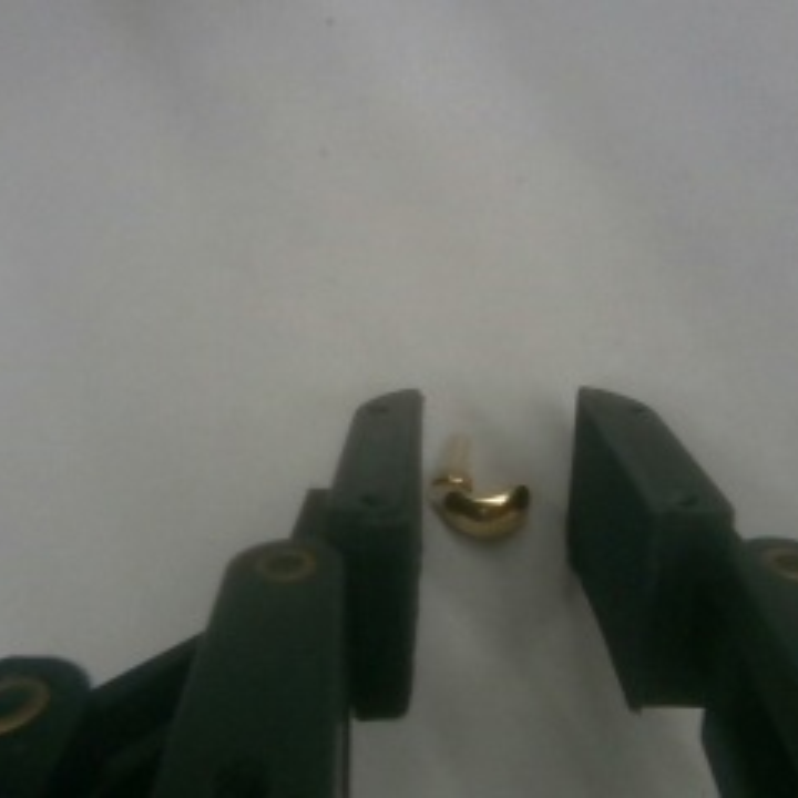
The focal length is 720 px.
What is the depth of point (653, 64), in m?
0.124
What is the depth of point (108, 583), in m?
0.112
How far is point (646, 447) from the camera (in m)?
0.080
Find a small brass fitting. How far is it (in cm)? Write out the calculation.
Pixel: (487, 517)
Endpoints: (440, 467), (516, 531)
Apparent size = sqrt((516 - 440)^2 + (531 - 467)^2) = 99 px
Physical size ≈ 1.5 cm
Depth = focal length * physical size / apparent size = 720 * 1.5 / 99 = 10.9 cm
